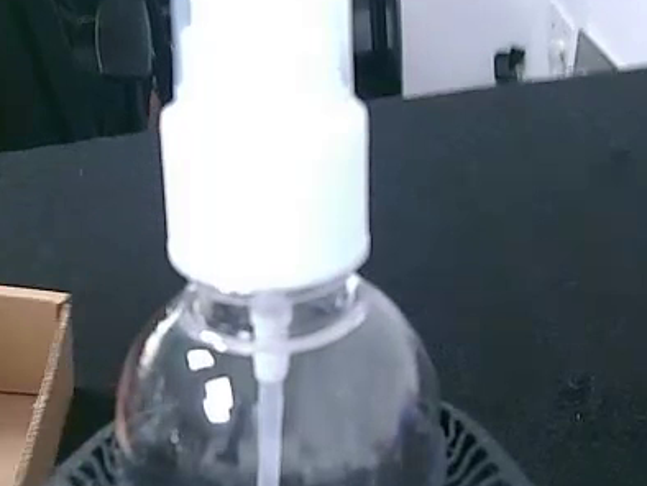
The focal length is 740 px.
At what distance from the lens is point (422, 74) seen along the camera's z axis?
1.893 meters

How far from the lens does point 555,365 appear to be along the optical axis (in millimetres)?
267

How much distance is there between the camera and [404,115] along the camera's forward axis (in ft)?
1.355

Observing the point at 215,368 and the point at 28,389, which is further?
the point at 28,389

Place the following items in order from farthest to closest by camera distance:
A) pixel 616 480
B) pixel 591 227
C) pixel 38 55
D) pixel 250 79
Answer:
pixel 38 55 → pixel 591 227 → pixel 616 480 → pixel 250 79

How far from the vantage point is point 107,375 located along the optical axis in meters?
0.294

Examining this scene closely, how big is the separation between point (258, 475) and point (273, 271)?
0.026 metres

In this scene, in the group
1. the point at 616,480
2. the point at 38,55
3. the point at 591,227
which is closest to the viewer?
the point at 616,480

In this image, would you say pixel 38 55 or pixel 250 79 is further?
pixel 38 55

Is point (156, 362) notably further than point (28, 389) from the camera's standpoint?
No

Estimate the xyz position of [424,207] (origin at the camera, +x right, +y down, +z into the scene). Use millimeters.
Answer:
(46, -16, 345)

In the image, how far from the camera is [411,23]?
6.021 ft

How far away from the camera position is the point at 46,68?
0.778 metres

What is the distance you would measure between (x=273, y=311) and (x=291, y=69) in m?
0.028

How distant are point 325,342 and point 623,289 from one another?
0.747 feet

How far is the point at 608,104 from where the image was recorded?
394mm

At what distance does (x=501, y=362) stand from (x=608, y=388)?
37 millimetres

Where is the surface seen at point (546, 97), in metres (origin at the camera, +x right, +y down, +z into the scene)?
(0.119, -0.078, 0.408)

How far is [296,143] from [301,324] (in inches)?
0.89

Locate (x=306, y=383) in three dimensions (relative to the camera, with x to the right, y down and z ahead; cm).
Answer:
(-0.2, 1.7, 9.1)

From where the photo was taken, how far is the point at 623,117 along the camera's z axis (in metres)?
0.384

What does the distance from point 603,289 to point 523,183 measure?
0.076 m

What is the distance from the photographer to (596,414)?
9.82 inches
